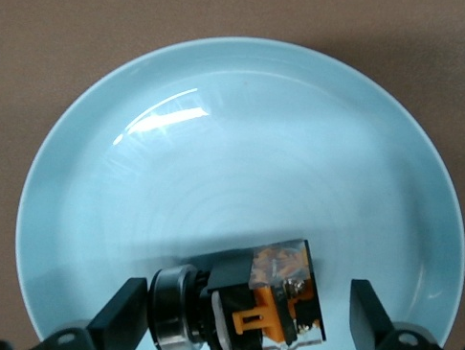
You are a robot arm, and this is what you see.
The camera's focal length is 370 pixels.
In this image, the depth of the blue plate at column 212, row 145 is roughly 15.7 centimetres.
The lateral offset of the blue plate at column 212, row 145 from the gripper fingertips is 1.5 centimetres left.
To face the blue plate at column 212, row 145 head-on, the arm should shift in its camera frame up.
